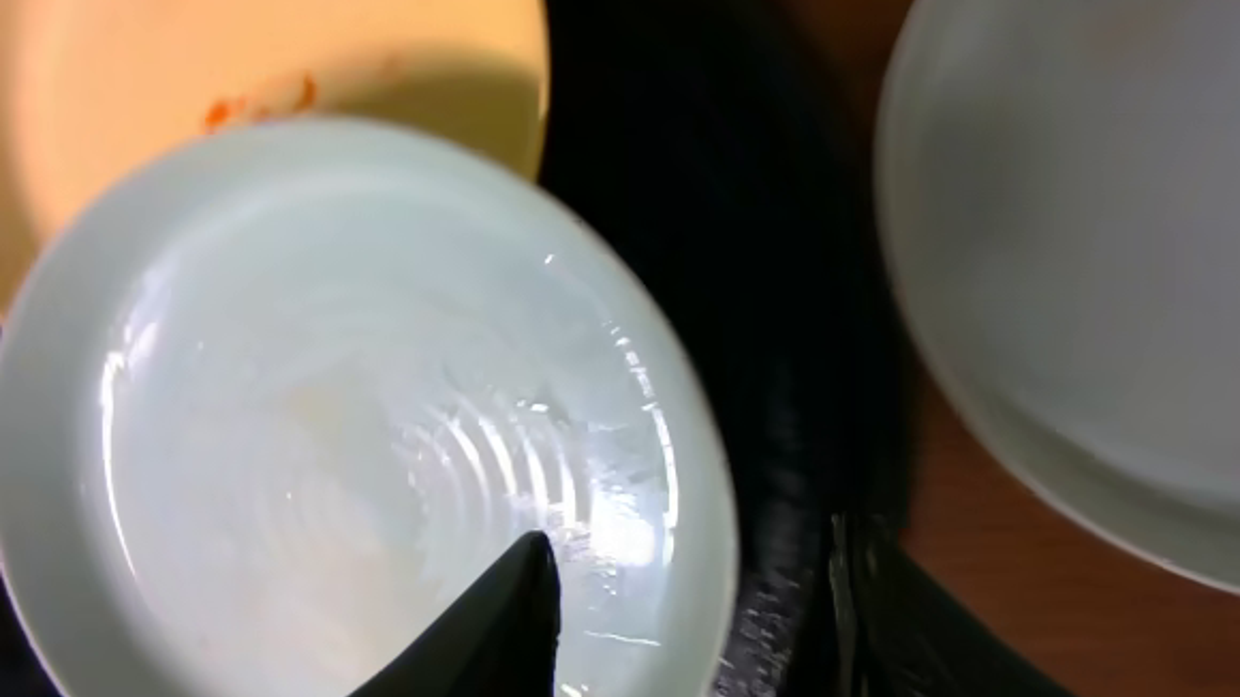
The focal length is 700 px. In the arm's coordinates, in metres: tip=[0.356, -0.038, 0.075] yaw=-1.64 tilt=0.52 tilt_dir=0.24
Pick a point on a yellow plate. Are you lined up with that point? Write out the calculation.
Yellow plate: pixel (174, 43)
Going straight down, the gripper lands at: (734, 488)
Gap right in the picture ~ -0.168 m
Gap up in the picture ~ 0.127 m
Picture right, in the arm's axes = (cos(yaw), sin(yaw)) = (cos(-1.64), sin(-1.64)) = (-0.069, -0.998)
Picture up, in the arm's axes = (-sin(yaw), cos(yaw)) = (0.998, -0.069)
Move = gap right * picture right + gap up * picture up = -0.168 * (-0.069, -0.998) + 0.127 * (0.998, -0.069) = (0.138, 0.159) m
Goal = tip + move = (0.356, -0.038) + (0.138, 0.159) = (0.494, 0.121) m
Length of the move = sqrt(0.138**2 + 0.159**2) = 0.211 m
Lined up (within 0.02 m)? 0.211 >= 0.02, so no
